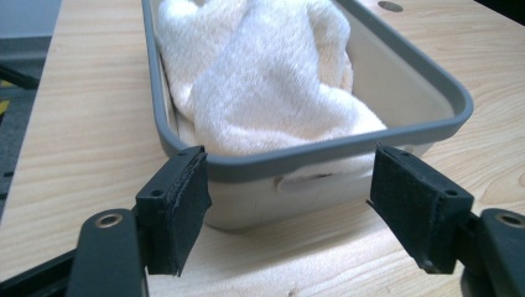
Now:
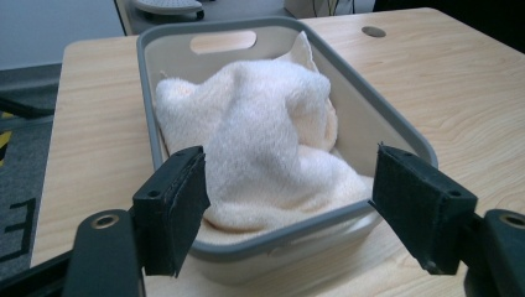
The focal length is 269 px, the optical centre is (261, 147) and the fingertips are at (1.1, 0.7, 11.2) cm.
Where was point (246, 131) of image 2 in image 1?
[260, 39]
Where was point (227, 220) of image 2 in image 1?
[231, 144]
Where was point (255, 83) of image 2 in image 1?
out of view
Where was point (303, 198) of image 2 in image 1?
[320, 129]
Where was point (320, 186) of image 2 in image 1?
[339, 117]
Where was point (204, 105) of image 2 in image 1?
[212, 22]
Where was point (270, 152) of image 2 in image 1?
[287, 63]
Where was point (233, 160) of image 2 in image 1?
[243, 72]
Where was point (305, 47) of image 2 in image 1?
out of view
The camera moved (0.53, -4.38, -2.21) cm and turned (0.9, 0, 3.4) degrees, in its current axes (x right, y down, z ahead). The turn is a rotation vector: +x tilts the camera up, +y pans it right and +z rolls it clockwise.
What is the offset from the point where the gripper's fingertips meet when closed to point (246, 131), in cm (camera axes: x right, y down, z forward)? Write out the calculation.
Match in image 1: (260, 39)
Lens distortion: small
With the camera's turn undone = (260, 39) rotated by (-0.9, 0, -3.4) degrees = (254, 44)
Parallax in y = 44 - 131 = -87 px
Pixels from centre = 44 - 147 = -103 px
Depth = (focal length * move down - pixels from centre * move ahead) / parallax = (269 * (-4.38) - (-103) * (-2.21)) / (-87) = (-1178.22 - 227.63) / (-87) = -1405.85 / (-87) = 16.2 cm
Right of the camera = (x - centre x) * depth / focal length = (246 - 261) * 16.2 / 269 = -0.9 cm
Down from the camera = (y - centre y) * depth / focal length = (131 - 147) * 16.2 / 269 = -1.0 cm
From the fingertips = (right, down, depth) - fingertips = (-0.9, -1.0, 16.2) - (1.1, 0.7, 11.2) = (-2.0, -1.7, 5.0) cm
If I closed now, would that point be between the fingertips? no
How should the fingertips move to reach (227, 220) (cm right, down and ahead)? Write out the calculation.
Match in image 1: (231, 144)
Lens distortion: small
With the camera's turn undone = (231, 144) rotated by (-0.9, 0, -3.4) degrees = (231, 150)
Parallax in y = 150 - 220 = -70 px
Pixels from centre = 150 - 147 = 3 px
Depth = (focal length * move down - pixels from centre * move ahead) / parallax = (269 * (-4.38) - 3 * (-2.21)) / (-70) = (-1178.22 - (-6.63)) / (-70) = -1171.59 / (-70) = 16.7 cm
Right of the camera = (x - centre x) * depth / focal length = (227 - 261) * 16.7 / 269 = -2.1 cm
Down from the camera = (y - centre y) * depth / focal length = (220 - 147) * 16.7 / 269 = 4.5 cm
From the fingertips = (right, down, depth) - fingertips = (-2.1, 4.5, 16.7) - (1.1, 0.7, 11.2) = (-3.2, 3.8, 5.5) cm
If I closed now, would that point be between the fingertips? no
